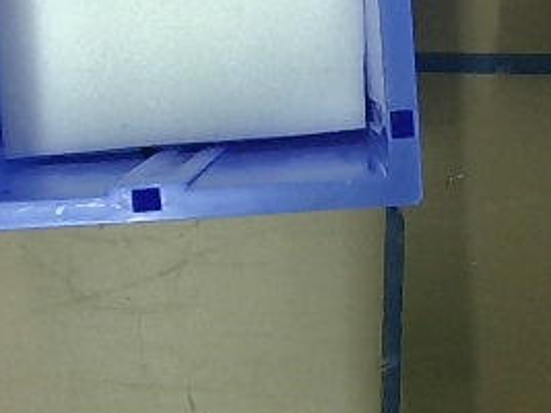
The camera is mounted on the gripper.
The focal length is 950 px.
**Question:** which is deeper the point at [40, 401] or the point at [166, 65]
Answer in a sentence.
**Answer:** Between the point at [166, 65] and the point at [40, 401], the one that lies farther from the camera is the point at [40, 401].

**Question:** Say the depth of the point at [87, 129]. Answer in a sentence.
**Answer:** From the lens, the point at [87, 129] is about 45.3 cm away.

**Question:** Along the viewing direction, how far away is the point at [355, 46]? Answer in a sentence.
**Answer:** Measured from the camera, the point at [355, 46] is 44.4 cm away.

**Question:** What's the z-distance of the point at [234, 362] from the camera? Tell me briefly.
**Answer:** The depth at the point at [234, 362] is 51.0 cm.

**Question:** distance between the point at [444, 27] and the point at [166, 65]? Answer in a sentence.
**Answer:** Going straight from the point at [444, 27] to the point at [166, 65] covers 14.0 cm.

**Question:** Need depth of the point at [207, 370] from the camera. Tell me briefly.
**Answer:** The point at [207, 370] sits 51.2 cm from the camera.

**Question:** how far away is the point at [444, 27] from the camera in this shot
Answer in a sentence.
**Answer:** Judging by eye, the point at [444, 27] is 47.3 cm from the camera.

